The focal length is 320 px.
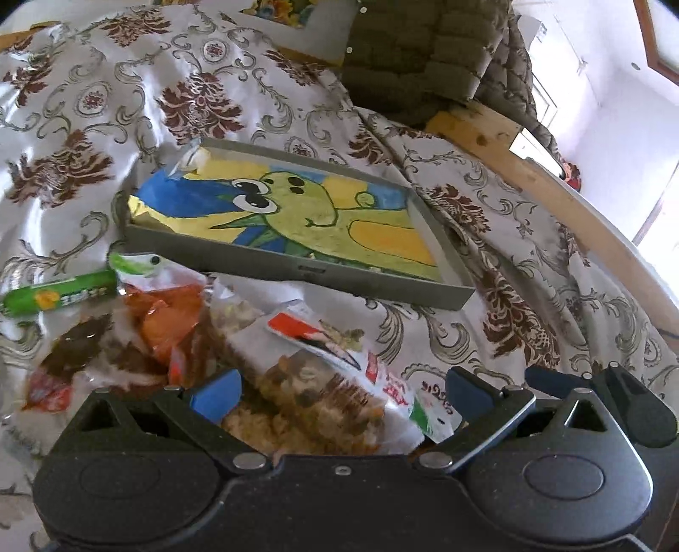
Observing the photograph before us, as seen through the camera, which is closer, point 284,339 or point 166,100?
point 284,339

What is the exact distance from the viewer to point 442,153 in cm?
59.7

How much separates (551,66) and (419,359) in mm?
2042

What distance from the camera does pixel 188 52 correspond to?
0.413m

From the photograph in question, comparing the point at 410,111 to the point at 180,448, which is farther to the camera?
the point at 410,111

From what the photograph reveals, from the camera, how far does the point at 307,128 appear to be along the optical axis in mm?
551

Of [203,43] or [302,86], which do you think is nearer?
[203,43]

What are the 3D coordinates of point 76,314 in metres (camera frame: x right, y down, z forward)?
(-0.174, 0.014, 0.152)

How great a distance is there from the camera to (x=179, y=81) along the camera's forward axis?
39.3cm

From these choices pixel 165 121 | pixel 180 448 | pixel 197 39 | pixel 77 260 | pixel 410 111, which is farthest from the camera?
pixel 410 111

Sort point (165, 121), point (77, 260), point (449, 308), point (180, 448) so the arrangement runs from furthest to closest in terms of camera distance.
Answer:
point (165, 121) → point (449, 308) → point (77, 260) → point (180, 448)

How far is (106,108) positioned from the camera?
0.309m

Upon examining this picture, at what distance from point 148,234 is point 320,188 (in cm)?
27.9

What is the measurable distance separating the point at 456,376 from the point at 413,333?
161mm

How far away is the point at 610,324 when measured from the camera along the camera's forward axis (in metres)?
0.335

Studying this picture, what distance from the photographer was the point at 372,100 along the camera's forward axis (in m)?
0.733

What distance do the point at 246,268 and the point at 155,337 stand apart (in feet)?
0.335

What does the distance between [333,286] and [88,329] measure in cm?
20.2

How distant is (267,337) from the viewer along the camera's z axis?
0.588 feet

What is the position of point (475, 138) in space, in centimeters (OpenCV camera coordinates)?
(29.8, -35.0, 61.5)

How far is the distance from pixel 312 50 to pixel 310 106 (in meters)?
0.568

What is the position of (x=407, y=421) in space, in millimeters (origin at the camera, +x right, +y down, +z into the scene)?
(33, 66, 153)

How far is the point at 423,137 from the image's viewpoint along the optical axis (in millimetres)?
628
